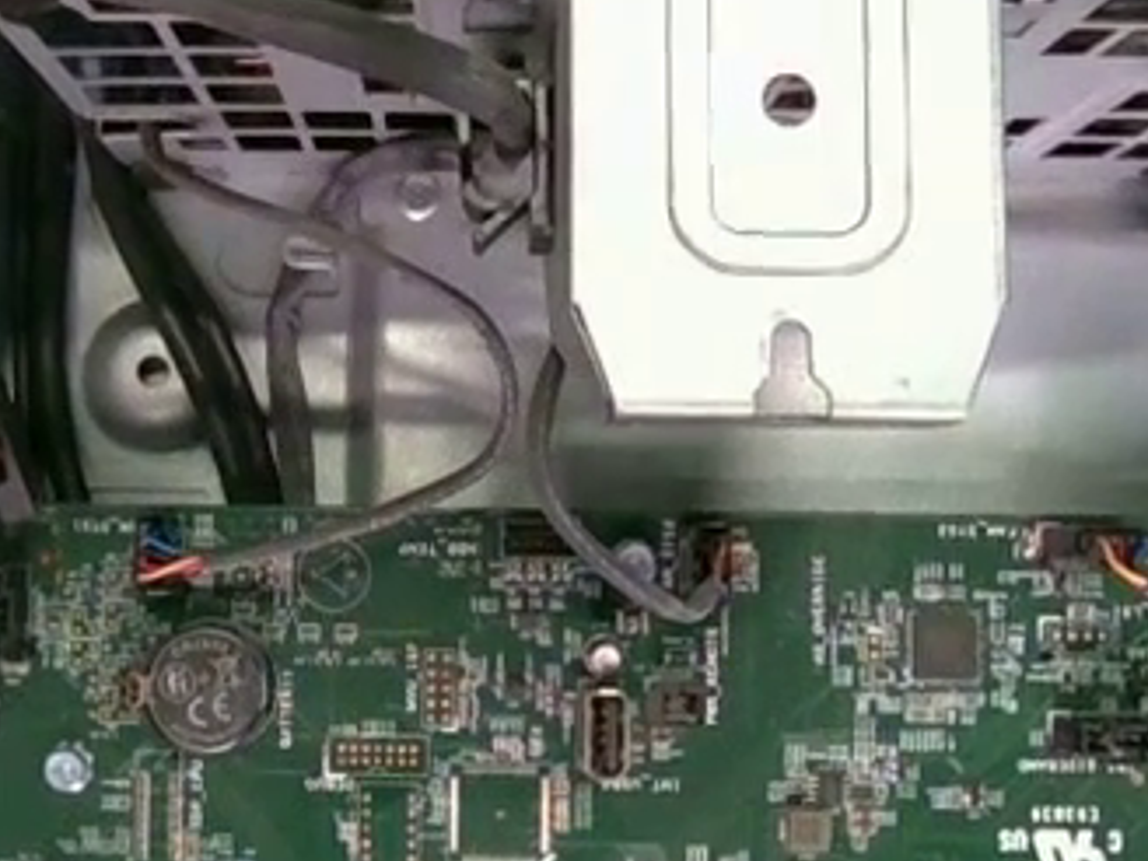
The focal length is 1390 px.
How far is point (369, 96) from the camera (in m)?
0.211
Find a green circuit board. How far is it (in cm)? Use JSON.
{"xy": [778, 799], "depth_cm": 23.0}
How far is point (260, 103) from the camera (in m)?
0.216
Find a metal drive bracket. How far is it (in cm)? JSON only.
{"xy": [778, 64], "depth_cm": 15.3}
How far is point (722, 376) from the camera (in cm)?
15.1
